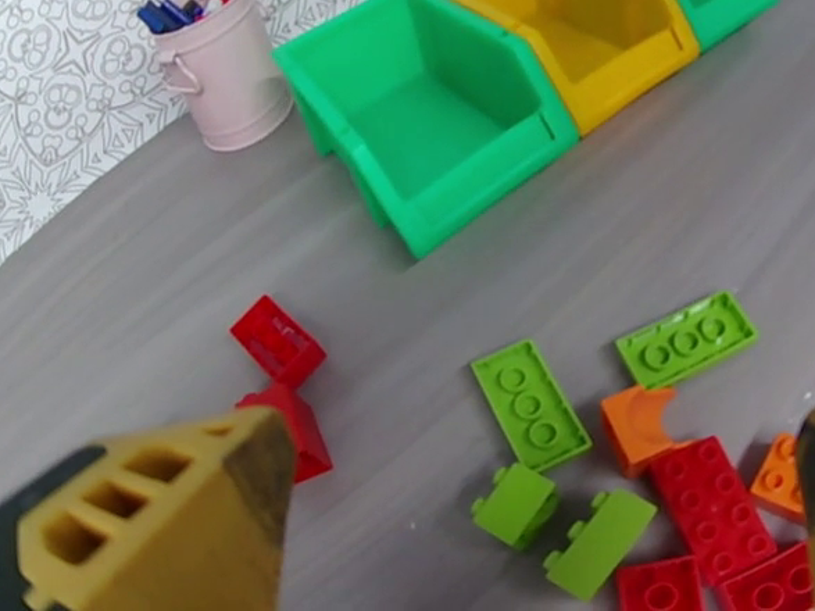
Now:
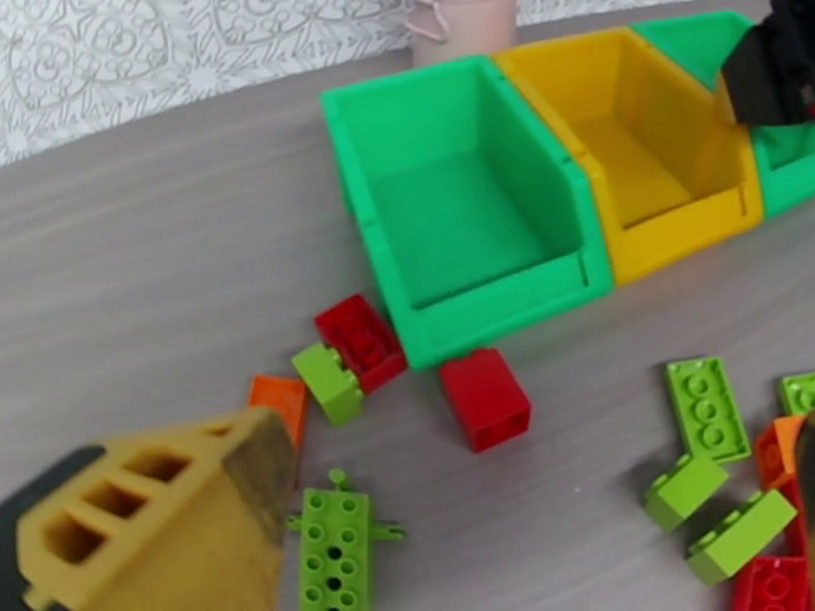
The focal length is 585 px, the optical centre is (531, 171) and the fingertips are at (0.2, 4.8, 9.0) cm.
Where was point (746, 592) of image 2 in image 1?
[621, 606]
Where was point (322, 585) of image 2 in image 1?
out of view
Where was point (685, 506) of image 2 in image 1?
[508, 531]
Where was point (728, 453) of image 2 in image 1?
[564, 450]
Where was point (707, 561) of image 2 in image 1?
[555, 586]
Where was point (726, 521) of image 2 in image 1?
[570, 535]
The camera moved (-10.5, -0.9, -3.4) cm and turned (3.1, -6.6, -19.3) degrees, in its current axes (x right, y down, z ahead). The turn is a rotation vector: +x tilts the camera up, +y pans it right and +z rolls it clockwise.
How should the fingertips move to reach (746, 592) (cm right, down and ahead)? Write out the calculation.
In image 1: (621, 606)
Lens distortion: too large to triangulate
Estimated depth: about 19.4 cm
Right of the camera: about 9.8 cm
Down from the camera: about 19.2 cm
From the fingertips = (right, down, depth) - fingertips = (9.8, 19.2, 19.4) - (0.2, 4.8, 9.0) = (9.6, 14.4, 10.4) cm
Is that point where the fingertips would close? no
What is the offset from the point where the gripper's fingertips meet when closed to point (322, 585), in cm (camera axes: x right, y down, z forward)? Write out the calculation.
In image 1: out of view, so can't triangulate
Estimated depth: about 19.1 cm
Right of the camera: about -9.3 cm
Down from the camera: about 18.4 cm
From the fingertips = (right, down, depth) - fingertips = (-9.3, 18.4, 19.1) - (0.2, 4.8, 9.0) = (-9.5, 13.6, 10.1) cm
Is that point where the fingertips would close? no
